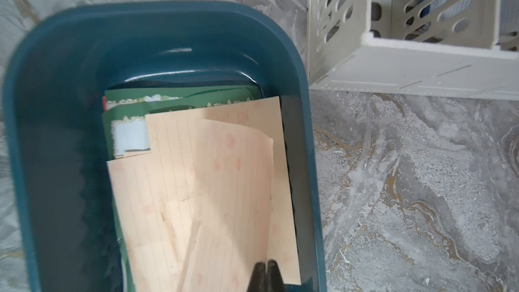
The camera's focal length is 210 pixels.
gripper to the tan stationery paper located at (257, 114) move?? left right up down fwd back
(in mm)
10 mm to the left, then 38 mm up, then 104 mm forward
